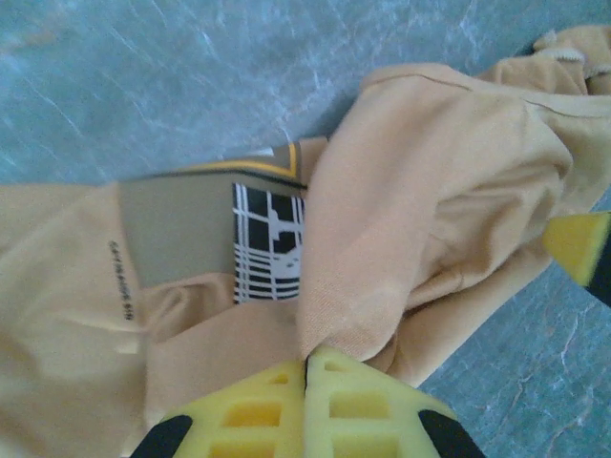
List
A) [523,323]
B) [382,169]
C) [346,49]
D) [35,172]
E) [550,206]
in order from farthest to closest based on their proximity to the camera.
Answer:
[523,323], [346,49], [550,206], [35,172], [382,169]

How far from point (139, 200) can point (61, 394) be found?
98 millimetres

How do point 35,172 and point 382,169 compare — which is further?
point 35,172

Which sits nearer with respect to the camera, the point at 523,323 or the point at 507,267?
the point at 507,267

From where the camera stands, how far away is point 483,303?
19.9 centimetres

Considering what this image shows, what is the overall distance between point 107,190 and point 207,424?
154 mm

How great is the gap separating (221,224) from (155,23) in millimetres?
106

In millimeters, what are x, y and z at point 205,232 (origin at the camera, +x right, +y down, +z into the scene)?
(-47, 1, 186)

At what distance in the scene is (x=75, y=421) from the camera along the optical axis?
17.6 centimetres

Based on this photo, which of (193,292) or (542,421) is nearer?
(193,292)

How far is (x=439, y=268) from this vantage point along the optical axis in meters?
0.196

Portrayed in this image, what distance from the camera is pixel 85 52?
0.176 metres

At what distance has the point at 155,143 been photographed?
189mm

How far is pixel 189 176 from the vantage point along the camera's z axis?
189 mm

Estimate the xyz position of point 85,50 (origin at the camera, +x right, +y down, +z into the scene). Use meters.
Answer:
(-0.102, -0.085, 0.176)

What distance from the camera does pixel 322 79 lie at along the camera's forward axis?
217mm

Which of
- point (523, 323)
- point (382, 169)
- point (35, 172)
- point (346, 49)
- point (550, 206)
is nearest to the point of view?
point (382, 169)

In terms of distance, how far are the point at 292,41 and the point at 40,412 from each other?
8.88 inches

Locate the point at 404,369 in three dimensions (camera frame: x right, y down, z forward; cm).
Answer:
(5.3, 7.1, 19.1)

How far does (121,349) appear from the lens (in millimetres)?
181

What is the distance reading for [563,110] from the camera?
20.8 cm

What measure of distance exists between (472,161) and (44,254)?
20.2cm

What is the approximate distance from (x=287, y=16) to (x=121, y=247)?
0.501 feet
